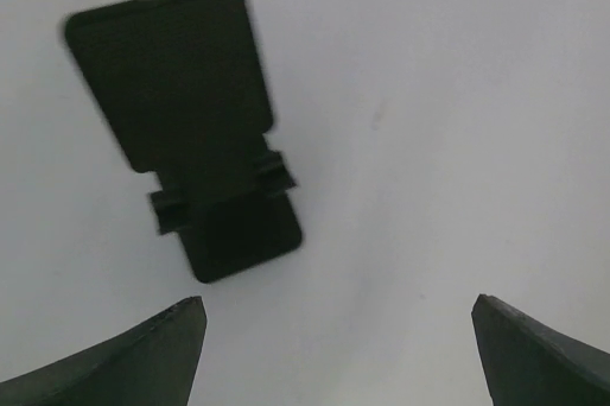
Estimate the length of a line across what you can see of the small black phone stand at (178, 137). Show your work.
Actual size ≈ 6.6 cm
Edge pixels: (125, 152), (272, 112)
Size in pixels = √((272 - 125)² + (152 - 112)²) = 152 px
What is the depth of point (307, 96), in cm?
30.5
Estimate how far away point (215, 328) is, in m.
0.279
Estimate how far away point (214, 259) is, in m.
0.277
